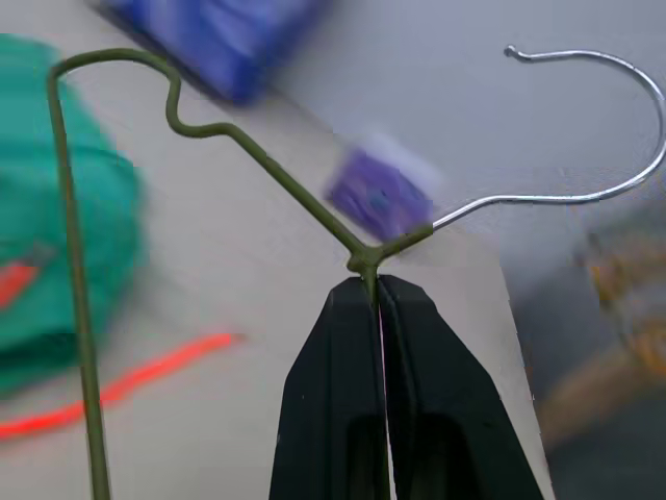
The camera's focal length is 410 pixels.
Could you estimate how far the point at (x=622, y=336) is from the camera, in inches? 11.6 in
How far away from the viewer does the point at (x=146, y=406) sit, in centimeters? 19.7 cm
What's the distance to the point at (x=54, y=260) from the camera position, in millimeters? 207 mm
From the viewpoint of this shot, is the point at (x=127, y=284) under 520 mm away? Yes
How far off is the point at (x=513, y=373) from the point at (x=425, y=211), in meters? 0.204 m
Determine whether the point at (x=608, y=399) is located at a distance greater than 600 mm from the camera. No
